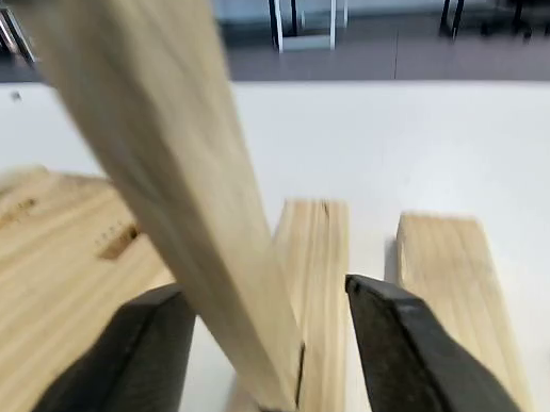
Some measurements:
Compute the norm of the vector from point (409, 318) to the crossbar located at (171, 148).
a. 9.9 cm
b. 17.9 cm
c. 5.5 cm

c

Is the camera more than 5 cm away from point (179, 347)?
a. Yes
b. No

a

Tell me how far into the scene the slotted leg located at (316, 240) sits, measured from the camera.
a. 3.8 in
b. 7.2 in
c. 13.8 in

b

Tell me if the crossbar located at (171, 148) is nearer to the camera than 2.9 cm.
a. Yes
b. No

b

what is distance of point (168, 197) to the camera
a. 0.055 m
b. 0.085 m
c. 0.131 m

a

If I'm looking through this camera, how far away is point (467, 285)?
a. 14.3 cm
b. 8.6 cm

a

